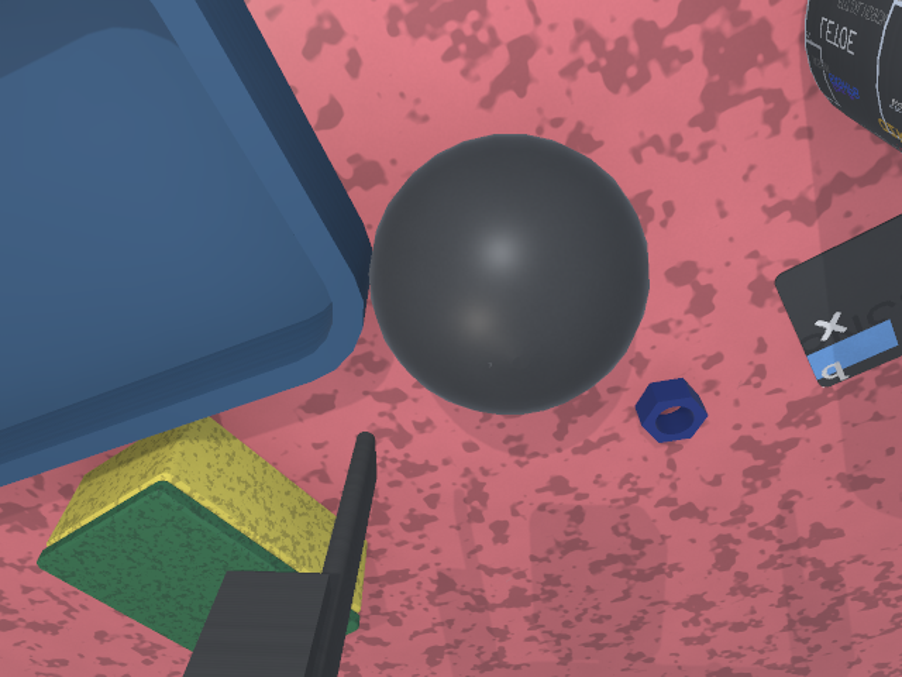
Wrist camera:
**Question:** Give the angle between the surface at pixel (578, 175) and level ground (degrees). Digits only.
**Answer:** 77

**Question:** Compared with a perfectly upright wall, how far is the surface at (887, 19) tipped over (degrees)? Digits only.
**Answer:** 0

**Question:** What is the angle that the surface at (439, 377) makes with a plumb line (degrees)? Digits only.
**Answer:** 54

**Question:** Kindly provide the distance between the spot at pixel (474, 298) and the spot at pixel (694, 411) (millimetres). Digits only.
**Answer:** 123

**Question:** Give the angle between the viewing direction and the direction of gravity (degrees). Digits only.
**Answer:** 37

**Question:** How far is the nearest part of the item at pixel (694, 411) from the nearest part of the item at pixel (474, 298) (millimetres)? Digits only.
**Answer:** 53

